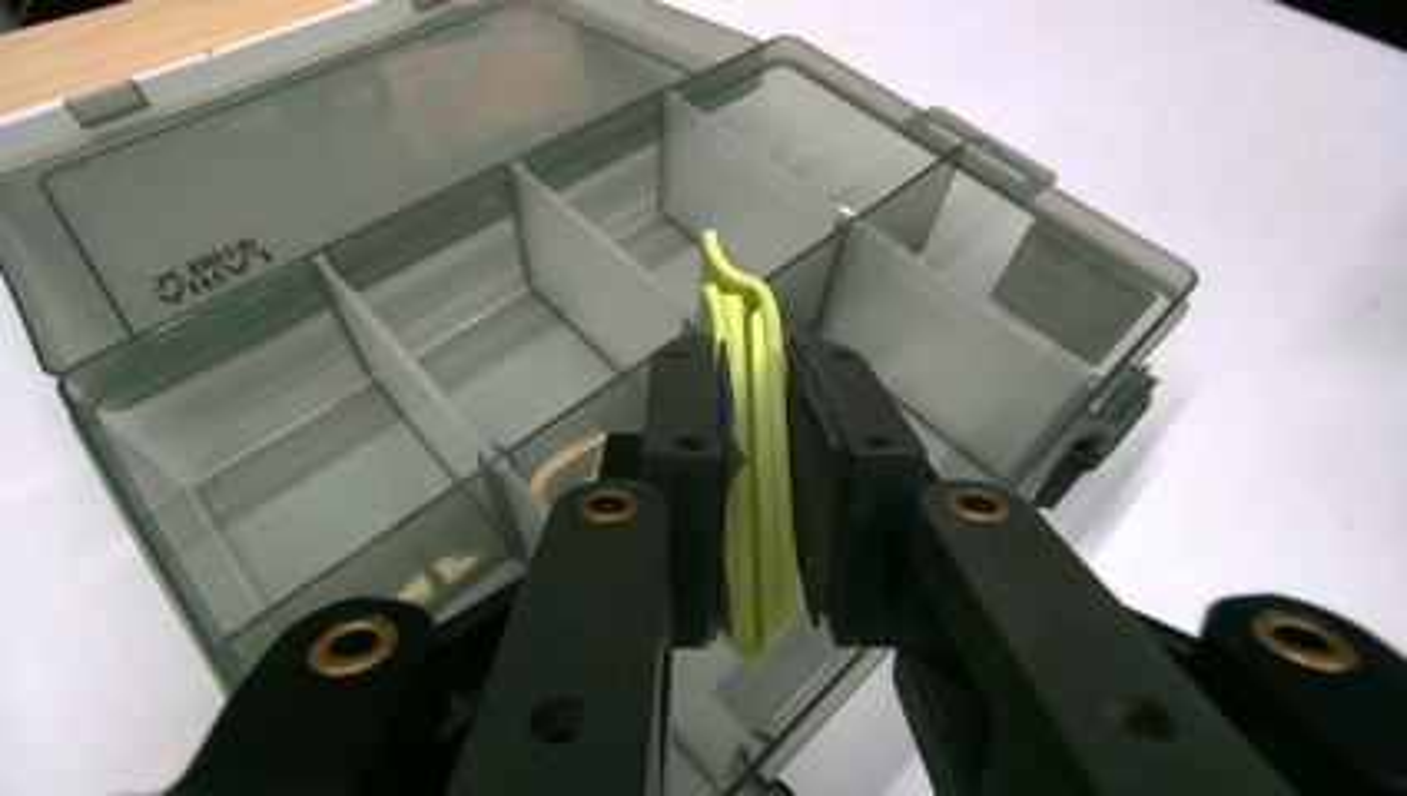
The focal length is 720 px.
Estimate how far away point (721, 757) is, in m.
0.10
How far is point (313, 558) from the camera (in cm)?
15.2
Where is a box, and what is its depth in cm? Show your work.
Position in the image: (350, 243)
Edges: (65, 400), (1051, 173)
Size in pixels = √((1051 − 65)² + (400 − 173)²) = 1012 px
Actual size ≈ 22.4 cm
Distance = focal length × actual size / size in pixels = 720 × 22.4 / 1012 = 15.9 cm
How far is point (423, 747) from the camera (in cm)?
5.8
